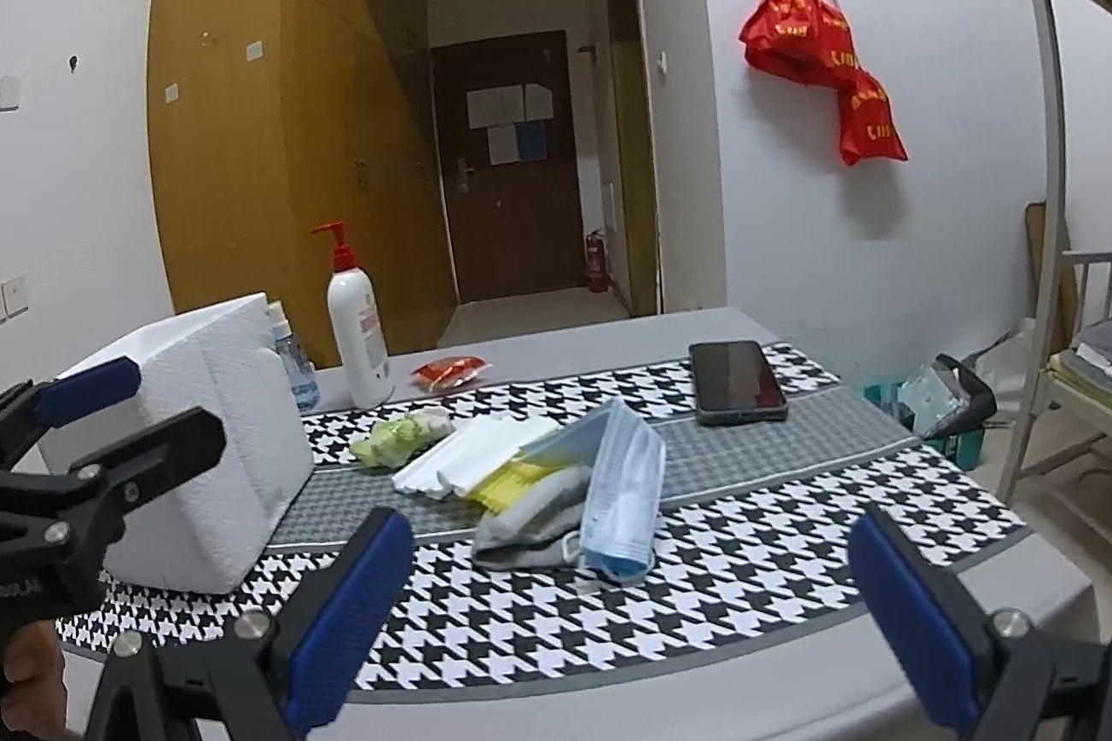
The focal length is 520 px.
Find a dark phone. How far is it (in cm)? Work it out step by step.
Pixel: (735, 379)
Endpoints: (694, 386), (775, 378)
Apparent span = sqrt((775 - 694)^2 + (386 - 378)^2) = 81 px
Actual span: about 7.5 cm
Depth = focal length * actual span / apparent span = 520 * 7.5 / 81 = 48.1 cm
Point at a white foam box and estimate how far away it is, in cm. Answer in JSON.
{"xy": [199, 537], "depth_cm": 23.1}
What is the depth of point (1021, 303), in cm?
173.2
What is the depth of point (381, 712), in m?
0.186
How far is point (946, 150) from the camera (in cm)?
145.8
